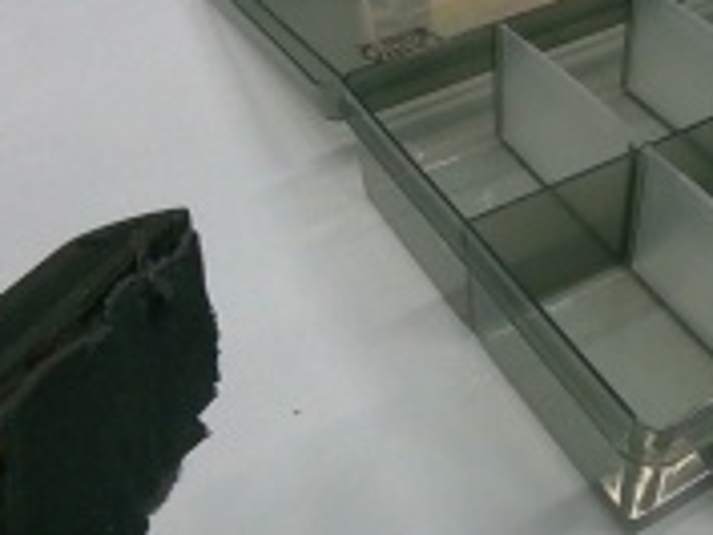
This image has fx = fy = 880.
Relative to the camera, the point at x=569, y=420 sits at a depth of 0.183 m.
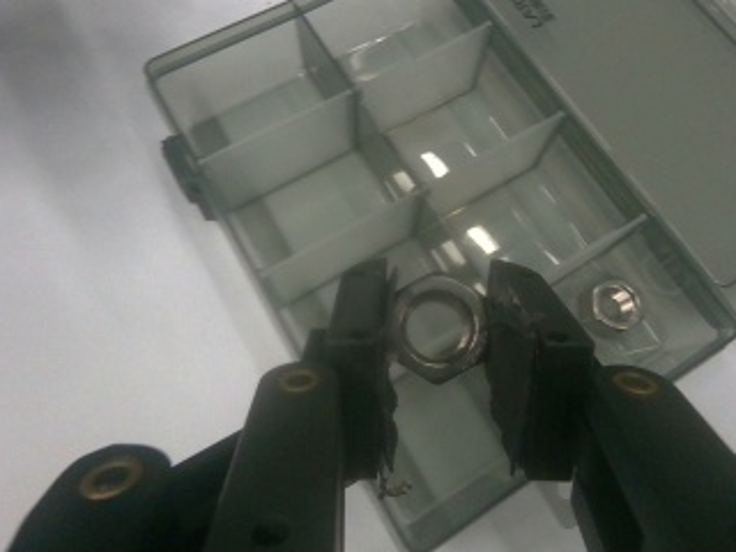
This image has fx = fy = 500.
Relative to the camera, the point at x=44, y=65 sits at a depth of 0.243 m.
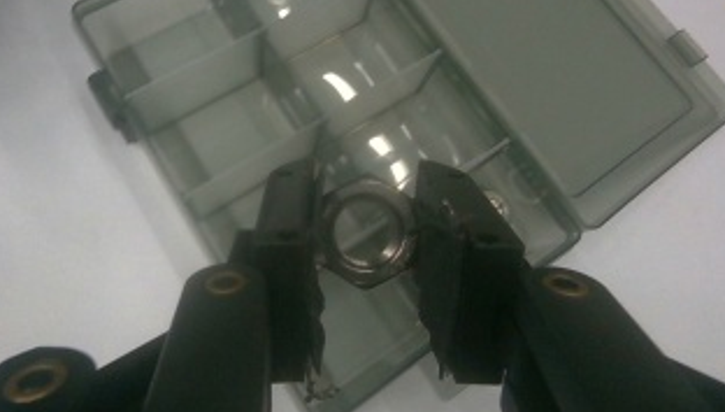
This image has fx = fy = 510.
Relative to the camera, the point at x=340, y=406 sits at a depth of 0.181 m.
